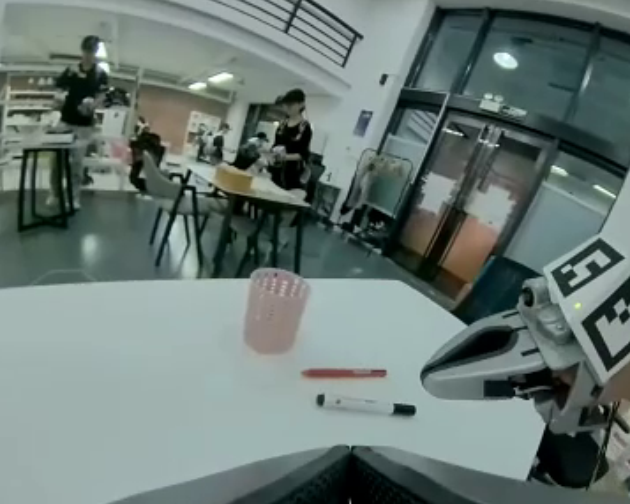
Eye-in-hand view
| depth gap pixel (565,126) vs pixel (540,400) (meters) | 2.34 |
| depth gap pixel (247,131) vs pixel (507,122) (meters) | 2.71 |
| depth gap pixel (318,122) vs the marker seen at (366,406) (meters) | 5.16 |
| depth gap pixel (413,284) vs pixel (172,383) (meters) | 3.27 |
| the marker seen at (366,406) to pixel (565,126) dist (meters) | 4.18 |
